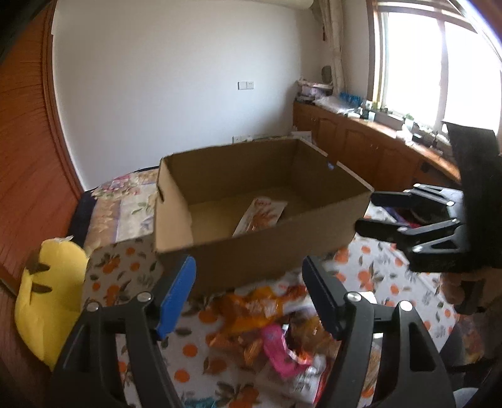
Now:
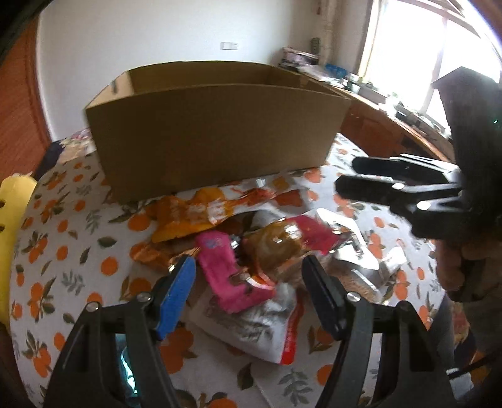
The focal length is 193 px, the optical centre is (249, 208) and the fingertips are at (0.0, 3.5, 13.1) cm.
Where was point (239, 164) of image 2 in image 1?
[281, 259]
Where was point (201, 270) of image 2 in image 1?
[264, 353]
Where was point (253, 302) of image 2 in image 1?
[298, 370]
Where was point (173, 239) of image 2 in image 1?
[241, 333]
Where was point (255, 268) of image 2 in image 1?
[300, 351]
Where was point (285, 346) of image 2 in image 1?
[318, 392]
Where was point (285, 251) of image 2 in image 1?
[319, 337]
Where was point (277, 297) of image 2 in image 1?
[314, 365]
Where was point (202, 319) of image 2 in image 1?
[265, 381]
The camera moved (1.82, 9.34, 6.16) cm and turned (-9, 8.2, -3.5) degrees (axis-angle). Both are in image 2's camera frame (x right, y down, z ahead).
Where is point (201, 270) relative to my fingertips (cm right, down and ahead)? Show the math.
Same point in image 1: (264, 353)
Lens distortion: too large to triangulate
Estimated depth ≈ 16.0 cm
Right of the camera ≈ -4.2 cm
Down from the camera ≈ 5.5 cm
From the fingertips = (right, down, depth) - fingertips = (-4.2, 5.5, 16.0) - (0.0, 3.5, 13.1) = (-4.2, 2.0, 2.9) cm
Would closing now pinch that exact spot? no
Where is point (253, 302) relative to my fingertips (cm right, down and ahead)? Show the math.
Same point in image 1: (298, 370)
Lens distortion: too large to triangulate
Estimated depth ≈ 12.5 cm
Right of the camera ≈ 0.3 cm
Down from the camera ≈ 6.6 cm
From the fingertips = (right, down, depth) - fingertips = (0.3, 6.6, 12.5) - (0.0, 3.5, 13.1) = (0.3, 3.1, -0.6) cm
Would closing now pinch that exact spot? no
